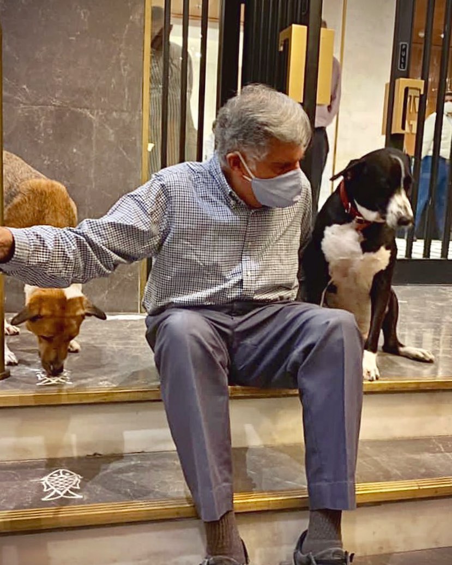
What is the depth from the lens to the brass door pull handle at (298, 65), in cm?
218.2
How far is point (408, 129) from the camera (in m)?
2.873
